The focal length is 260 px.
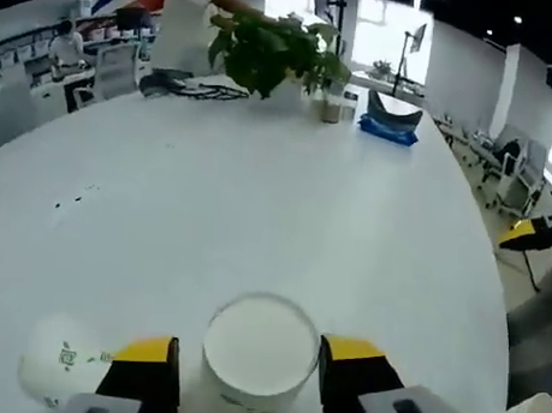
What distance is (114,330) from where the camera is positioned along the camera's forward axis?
0.160 m

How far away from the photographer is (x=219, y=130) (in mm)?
533

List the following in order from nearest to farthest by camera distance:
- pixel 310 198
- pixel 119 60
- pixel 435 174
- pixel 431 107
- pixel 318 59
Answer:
1. pixel 310 198
2. pixel 435 174
3. pixel 318 59
4. pixel 119 60
5. pixel 431 107

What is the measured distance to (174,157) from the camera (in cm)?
40.6

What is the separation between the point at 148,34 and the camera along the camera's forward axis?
348.8 cm

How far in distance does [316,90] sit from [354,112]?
13.8cm

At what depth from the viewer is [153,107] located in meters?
0.664

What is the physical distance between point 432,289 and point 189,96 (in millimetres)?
860

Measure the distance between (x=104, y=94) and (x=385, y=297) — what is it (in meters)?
2.295

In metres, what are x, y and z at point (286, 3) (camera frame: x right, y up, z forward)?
(0.390, 4.367, 4.172)

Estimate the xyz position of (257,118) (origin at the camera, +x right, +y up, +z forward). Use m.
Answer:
(-0.043, 0.228, 0.629)

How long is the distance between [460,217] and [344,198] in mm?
247

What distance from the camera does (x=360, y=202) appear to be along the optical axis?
366mm

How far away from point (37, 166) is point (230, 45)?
1.778ft

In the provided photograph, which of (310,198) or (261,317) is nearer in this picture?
(261,317)

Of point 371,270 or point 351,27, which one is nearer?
point 371,270

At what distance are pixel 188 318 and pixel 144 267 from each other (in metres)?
0.073

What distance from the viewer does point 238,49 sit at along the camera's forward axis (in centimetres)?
55.8

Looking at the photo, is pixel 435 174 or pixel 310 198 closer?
pixel 310 198

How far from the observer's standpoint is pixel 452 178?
1.753 feet

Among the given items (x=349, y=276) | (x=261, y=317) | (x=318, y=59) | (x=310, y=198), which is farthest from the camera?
(x=318, y=59)

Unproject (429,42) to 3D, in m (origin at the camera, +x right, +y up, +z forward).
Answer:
(3.146, 3.229, 3.554)

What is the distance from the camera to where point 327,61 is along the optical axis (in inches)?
23.08
